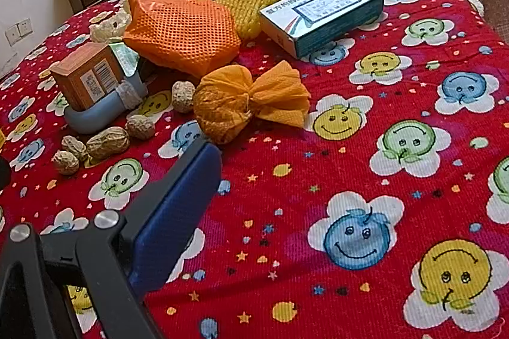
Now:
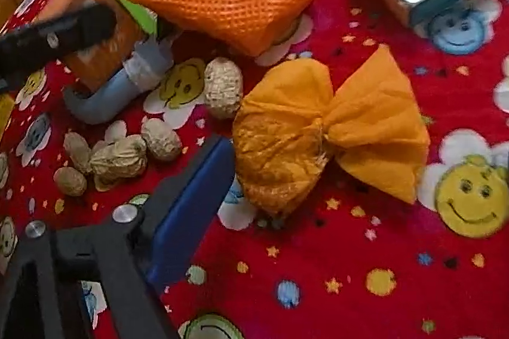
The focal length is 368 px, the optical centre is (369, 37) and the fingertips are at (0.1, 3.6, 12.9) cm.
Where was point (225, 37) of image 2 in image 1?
[186, 68]
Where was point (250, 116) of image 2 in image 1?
[207, 86]
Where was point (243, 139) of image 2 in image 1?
[203, 95]
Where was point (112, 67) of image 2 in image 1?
[104, 93]
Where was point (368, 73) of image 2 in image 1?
[274, 70]
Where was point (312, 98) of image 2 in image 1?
[242, 83]
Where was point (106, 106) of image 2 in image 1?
[98, 116]
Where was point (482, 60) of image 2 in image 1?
[341, 65]
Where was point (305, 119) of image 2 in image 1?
[238, 91]
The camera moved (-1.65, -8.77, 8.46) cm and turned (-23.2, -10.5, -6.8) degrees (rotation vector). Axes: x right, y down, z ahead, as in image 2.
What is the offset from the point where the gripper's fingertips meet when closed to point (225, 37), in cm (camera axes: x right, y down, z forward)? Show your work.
In image 1: (186, 68)
Lens distortion: significant, but it mostly cancels in the depth
Without the rotation = (186, 68) rotated by (23.2, 10.5, 6.8) degrees = (263, -100)
Shift in y = -100 - 37 = -137 px
Pixels from centre = -100 - 37 = -137 px
Depth = (focal length · move down - pixels from centre · move ahead) / shift = (368 · (-8.77) - (-137) · 8.46) / (-137) = (-3227.36 - (-1159.02)) / (-137) = -2068.34 / (-137) = 15.1 cm
Right of the camera ≈ -6.3 cm
Down from the camera ≈ 0.0 cm
From the fingertips = (right, down, depth) - fingertips = (-6.3, 0.0, 15.1) - (0.1, 3.6, 12.9) = (-6.4, -3.6, 2.2) cm
Between the fingers? no
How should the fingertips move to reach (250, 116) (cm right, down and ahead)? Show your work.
In image 1: (207, 86)
Lens distortion: significant, but it mostly cancels in the depth
Without the rotation = (207, 86) rotated by (23.2, 10.5, 6.8) degrees = (283, -80)
Shift in y = -80 - 116 = -196 px
Pixels from centre = -80 - 37 = -117 px
Depth = (focal length · move down - pixels from centre · move ahead) / shift = (368 · (-8.77) - (-117) · 8.46) / (-196) = (-3227.36 - (-989.82)) / (-196) = -2237.54 / (-196) = 11.4 cm
Right of the camera ≈ -3.9 cm
Down from the camera ≈ 2.6 cm
From the fingertips = (right, down, depth) - fingertips = (-3.9, 2.6, 11.4) - (0.1, 3.6, 12.9) = (-4.0, -1.0, -1.5) cm
Between the fingers? maybe
